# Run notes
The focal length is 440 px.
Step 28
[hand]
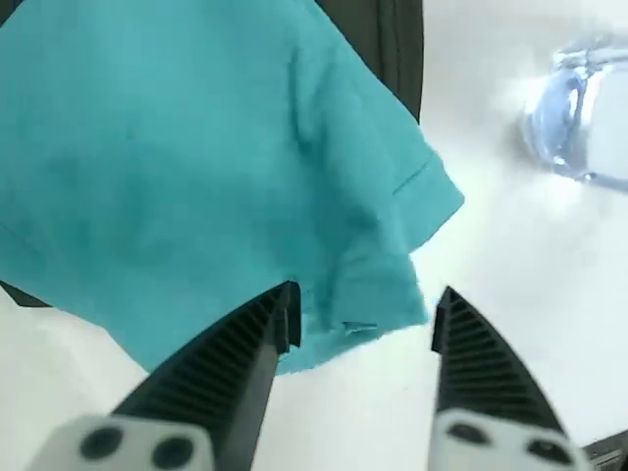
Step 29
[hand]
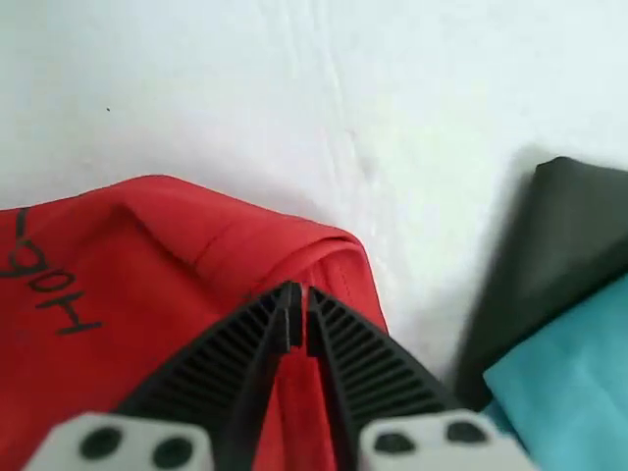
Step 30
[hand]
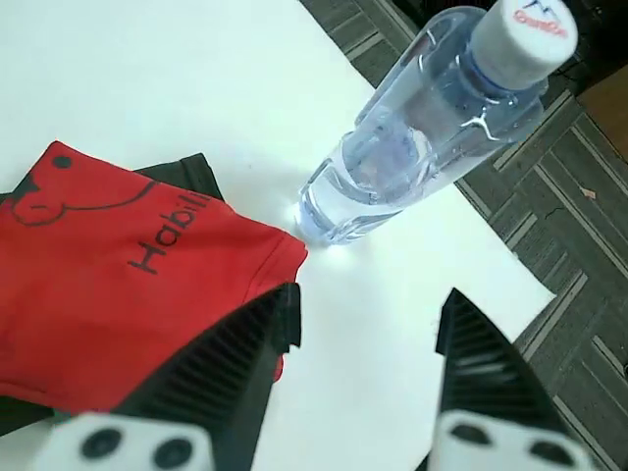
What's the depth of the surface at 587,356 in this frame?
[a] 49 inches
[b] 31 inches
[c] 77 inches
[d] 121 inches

[a] 49 inches

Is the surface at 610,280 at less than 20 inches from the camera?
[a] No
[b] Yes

[a] No

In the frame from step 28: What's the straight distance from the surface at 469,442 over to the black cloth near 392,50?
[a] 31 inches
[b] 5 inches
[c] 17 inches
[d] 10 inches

[b] 5 inches

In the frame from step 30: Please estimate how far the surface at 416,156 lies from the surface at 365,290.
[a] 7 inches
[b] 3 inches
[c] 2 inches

[a] 7 inches

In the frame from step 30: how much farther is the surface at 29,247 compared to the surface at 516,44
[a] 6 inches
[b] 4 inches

[b] 4 inches

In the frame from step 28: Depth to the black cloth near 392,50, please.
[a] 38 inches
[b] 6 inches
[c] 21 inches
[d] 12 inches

[b] 6 inches

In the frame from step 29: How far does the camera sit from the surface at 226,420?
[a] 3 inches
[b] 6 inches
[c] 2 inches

[a] 3 inches

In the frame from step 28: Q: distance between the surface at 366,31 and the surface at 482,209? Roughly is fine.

4 inches.

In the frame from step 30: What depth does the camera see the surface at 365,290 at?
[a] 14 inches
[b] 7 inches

[a] 14 inches

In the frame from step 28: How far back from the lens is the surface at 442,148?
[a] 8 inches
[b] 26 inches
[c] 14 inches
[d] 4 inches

[a] 8 inches

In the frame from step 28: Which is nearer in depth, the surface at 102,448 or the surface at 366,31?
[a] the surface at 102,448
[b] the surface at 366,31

[a] the surface at 102,448

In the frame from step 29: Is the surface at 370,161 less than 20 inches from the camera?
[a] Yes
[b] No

[a] Yes

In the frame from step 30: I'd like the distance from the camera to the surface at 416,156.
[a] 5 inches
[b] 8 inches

[b] 8 inches

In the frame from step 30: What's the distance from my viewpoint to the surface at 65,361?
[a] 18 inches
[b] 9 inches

[b] 9 inches

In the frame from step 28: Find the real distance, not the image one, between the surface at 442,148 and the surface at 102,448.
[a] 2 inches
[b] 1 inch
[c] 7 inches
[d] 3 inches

[c] 7 inches

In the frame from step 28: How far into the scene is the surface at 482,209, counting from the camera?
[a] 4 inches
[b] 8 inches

[b] 8 inches

